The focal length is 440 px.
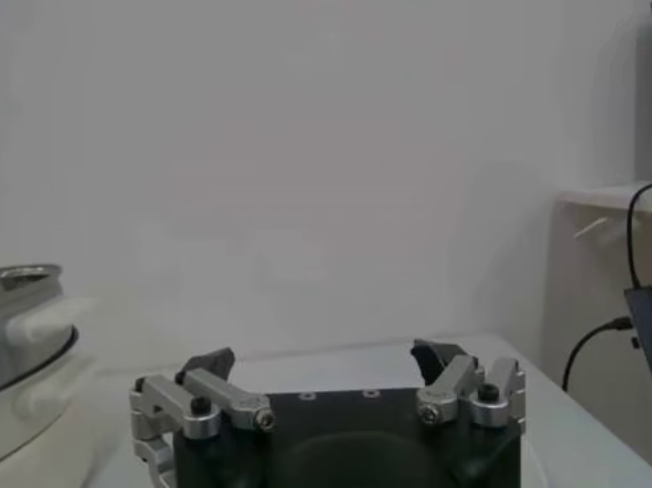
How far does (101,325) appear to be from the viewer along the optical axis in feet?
2.285

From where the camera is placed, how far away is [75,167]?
2.126ft

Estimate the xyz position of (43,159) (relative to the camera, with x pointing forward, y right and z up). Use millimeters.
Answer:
(643, -433, 129)

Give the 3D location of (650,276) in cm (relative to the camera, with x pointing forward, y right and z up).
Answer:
(68.2, 48.8, -4.9)

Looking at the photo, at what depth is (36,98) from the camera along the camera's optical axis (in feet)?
2.054

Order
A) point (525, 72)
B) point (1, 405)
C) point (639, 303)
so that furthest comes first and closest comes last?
point (525, 72), point (639, 303), point (1, 405)

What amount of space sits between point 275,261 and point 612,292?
555 millimetres

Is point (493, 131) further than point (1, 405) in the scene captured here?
Yes

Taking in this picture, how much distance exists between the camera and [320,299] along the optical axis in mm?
711

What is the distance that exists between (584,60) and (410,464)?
729 mm

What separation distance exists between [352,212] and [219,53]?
0.306 m

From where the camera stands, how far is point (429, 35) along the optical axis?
645 millimetres

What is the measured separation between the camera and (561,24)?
65.4 centimetres

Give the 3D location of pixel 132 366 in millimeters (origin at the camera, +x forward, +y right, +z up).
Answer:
(713, -327, -207)

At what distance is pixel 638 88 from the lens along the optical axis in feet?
2.227

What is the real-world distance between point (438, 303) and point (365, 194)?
8.53 inches

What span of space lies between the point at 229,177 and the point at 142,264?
0.651 feet

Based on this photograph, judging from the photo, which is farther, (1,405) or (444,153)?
(444,153)

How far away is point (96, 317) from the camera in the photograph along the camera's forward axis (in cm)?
69.4

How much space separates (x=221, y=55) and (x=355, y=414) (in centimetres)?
60.7

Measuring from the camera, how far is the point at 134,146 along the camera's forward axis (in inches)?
25.52

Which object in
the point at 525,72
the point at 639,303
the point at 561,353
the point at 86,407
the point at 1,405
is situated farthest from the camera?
the point at 561,353

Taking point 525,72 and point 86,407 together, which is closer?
point 86,407
